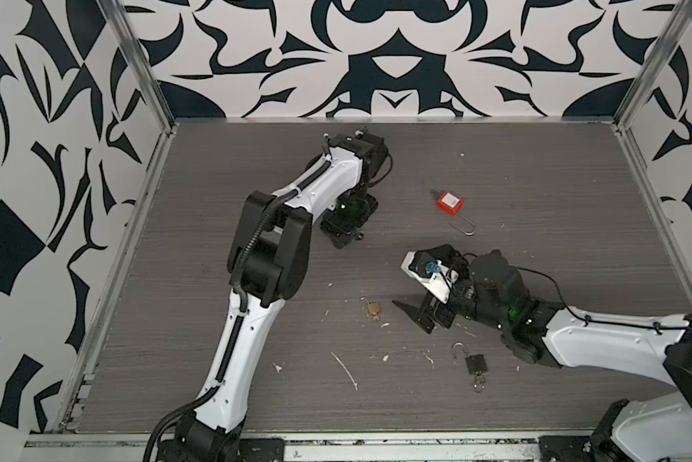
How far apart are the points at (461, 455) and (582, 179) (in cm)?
66.8
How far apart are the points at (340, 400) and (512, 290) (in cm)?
36.9
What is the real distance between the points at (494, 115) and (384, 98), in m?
0.303
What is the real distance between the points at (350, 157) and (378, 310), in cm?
32.6
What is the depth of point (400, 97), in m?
1.237
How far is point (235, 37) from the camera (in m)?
1.103
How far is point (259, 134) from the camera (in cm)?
124.1
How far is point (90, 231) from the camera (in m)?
0.965
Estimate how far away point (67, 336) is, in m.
0.885
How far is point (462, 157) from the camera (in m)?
1.179
